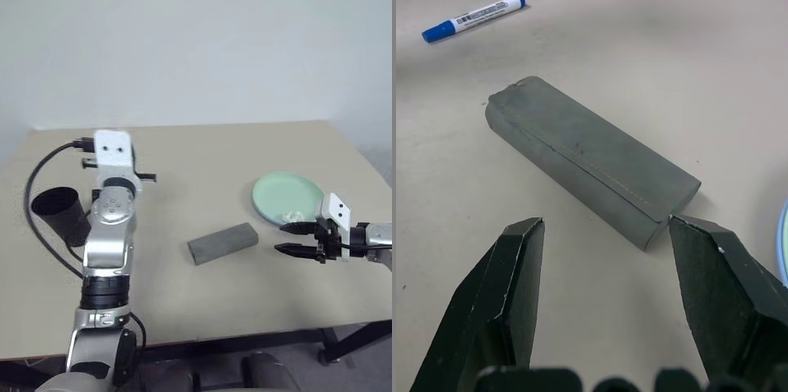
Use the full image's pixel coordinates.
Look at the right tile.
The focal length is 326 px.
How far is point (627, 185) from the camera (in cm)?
17.3
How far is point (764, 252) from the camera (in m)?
0.176
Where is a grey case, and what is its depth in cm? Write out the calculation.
Position in the image: (590, 157)
Endpoints: (561, 185), (610, 123)
Apparent size = sqrt((610 - 561)^2 + (185 - 123)^2) = 79 px
Real size ≈ 4.9 cm
Distance = focal length * real size / apparent size = 326 * 4.9 / 79 = 20.2 cm
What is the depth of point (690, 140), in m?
0.230
